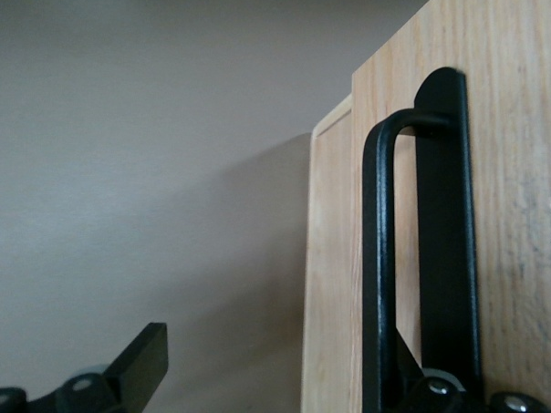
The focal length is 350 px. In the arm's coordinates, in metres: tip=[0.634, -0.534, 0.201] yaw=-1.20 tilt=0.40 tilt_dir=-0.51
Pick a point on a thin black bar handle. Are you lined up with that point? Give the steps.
Thin black bar handle: pixel (379, 250)
Where the gripper would land: (219, 268)
Offset right in the picture ~ 0.023 m
Offset up in the picture ~ 0.031 m
Picture right, in the arm's axes = (cos(yaw), sin(yaw)) = (cos(-1.20), sin(-1.20)) = (0.362, -0.932)
Picture up, in the arm's axes = (-sin(yaw), cos(yaw)) = (0.932, 0.362)
Move = offset right * picture right + offset up * picture up = 0.023 * (0.362, -0.932) + 0.031 * (0.932, 0.362) = (0.037, -0.010) m
New position = tip + move = (0.634, -0.534) + (0.037, -0.010) = (0.671, -0.544) m
Distance to move = sqrt(0.037**2 + (-0.010)**2) = 0.038 m
Lined up (within 0.02 m)? 0.038 >= 0.02, so no
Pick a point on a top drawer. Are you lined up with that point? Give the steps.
Top drawer: pixel (520, 112)
Where the gripper would land: (219, 268)
Offset right in the picture ~ 0.064 m
Offset up in the picture ~ 0.075 m
Picture right, in the arm's axes = (cos(yaw), sin(yaw)) = (cos(-1.20), sin(-1.20)) = (0.362, -0.932)
Picture up, in the arm's axes = (-sin(yaw), cos(yaw)) = (0.932, 0.362)
Move = offset right * picture right + offset up * picture up = 0.064 * (0.362, -0.932) + 0.075 * (0.932, 0.362) = (0.093, -0.032) m
New position = tip + move = (0.634, -0.534) + (0.093, -0.032) = (0.727, -0.566) m
Distance to move = sqrt(0.093**2 + (-0.032)**2) = 0.098 m
Lined up (within 0.02 m)? 0.098 >= 0.02, so no
